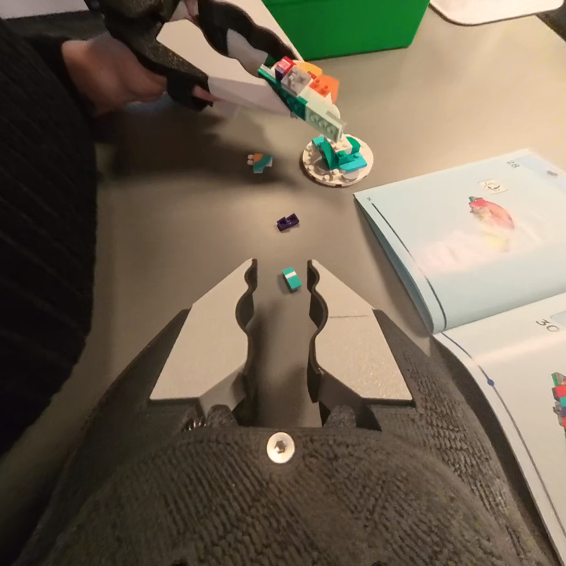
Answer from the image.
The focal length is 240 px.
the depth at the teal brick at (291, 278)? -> 16.9cm
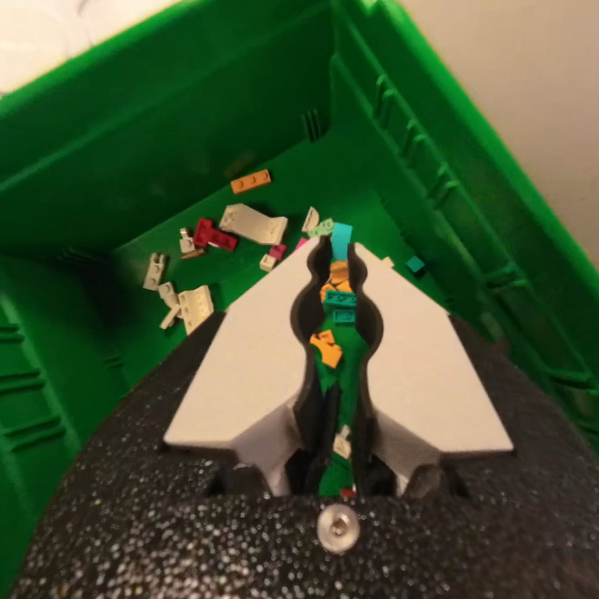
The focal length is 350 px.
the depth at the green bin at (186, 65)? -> 14.2cm
